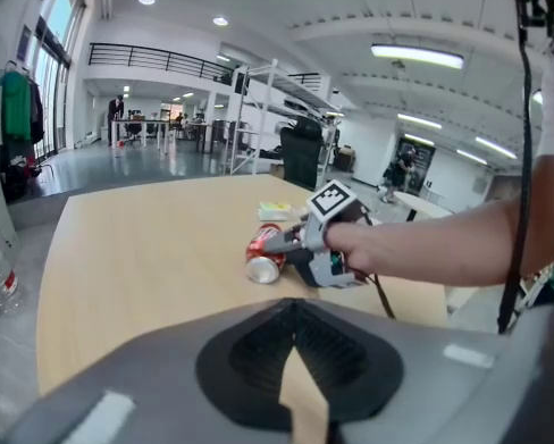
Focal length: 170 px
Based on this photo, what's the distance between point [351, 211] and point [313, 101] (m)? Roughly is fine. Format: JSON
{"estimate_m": 3.2}
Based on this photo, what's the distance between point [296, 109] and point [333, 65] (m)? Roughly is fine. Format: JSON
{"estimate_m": 1.8}
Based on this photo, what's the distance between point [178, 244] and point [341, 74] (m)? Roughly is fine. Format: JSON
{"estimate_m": 4.5}
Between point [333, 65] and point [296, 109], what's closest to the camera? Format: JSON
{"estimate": "point [296, 109]"}
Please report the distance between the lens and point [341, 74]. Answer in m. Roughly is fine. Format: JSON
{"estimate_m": 2.9}
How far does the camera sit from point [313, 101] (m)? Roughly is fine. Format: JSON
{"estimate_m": 2.6}
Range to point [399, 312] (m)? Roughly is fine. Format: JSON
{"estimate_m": 0.3}
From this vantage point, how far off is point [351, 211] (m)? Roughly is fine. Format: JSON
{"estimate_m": 0.3}
